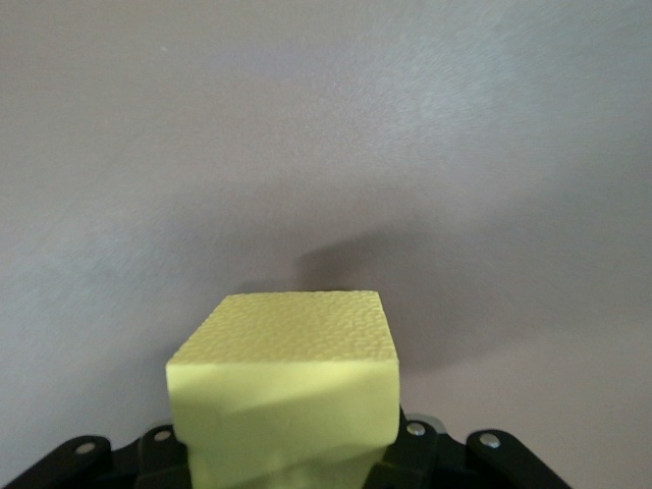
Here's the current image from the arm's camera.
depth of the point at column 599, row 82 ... 16.9 cm.
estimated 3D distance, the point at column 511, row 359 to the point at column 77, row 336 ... 22.6 cm.
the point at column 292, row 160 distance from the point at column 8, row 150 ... 14.0 cm.
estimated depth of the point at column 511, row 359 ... 19.7 cm.
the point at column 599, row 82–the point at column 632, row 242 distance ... 7.5 cm.
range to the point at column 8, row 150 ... 19.0 cm.
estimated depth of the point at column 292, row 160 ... 18.4 cm.
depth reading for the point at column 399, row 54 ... 17.2 cm.
